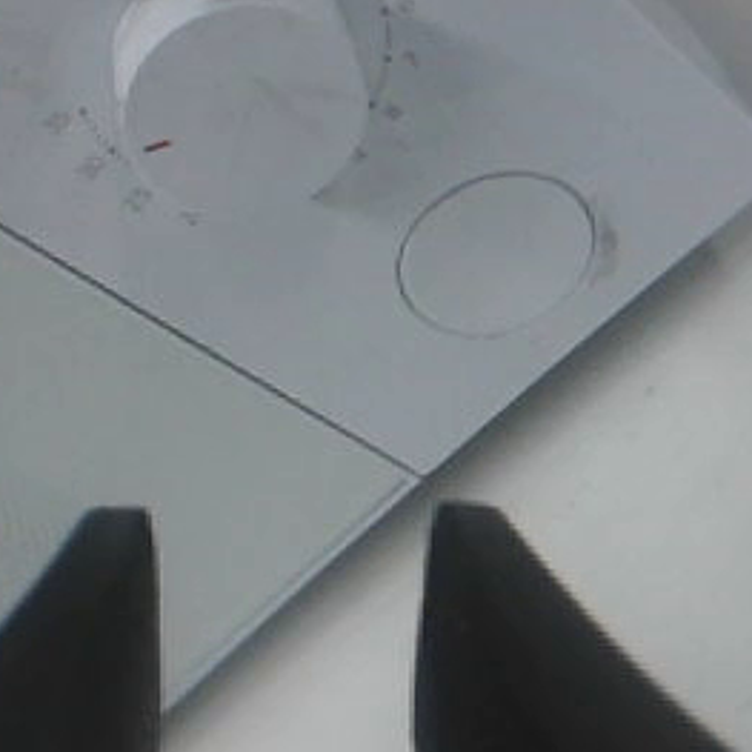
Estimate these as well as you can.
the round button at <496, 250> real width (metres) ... 0.035
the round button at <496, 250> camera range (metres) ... 0.248
